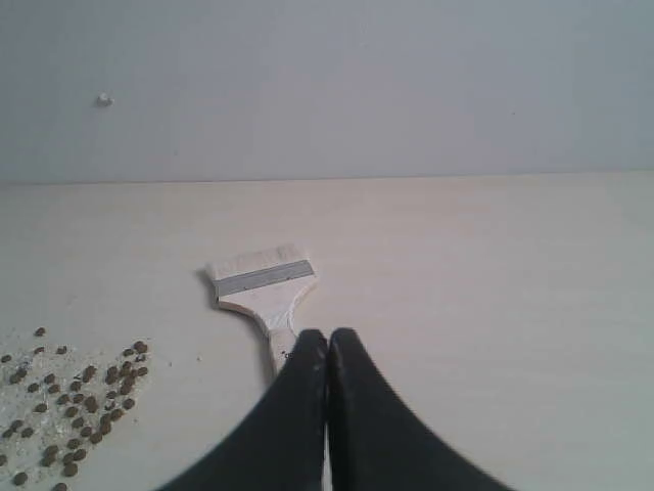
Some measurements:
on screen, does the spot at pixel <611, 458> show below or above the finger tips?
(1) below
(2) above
1
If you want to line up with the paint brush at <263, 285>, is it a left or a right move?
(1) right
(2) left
2
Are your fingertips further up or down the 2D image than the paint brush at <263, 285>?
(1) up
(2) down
2
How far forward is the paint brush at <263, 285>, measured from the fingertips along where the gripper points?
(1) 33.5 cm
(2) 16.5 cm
1
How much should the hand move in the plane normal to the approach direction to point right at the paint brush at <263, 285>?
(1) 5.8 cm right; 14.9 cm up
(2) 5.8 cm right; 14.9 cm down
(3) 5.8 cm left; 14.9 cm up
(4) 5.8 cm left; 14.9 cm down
4
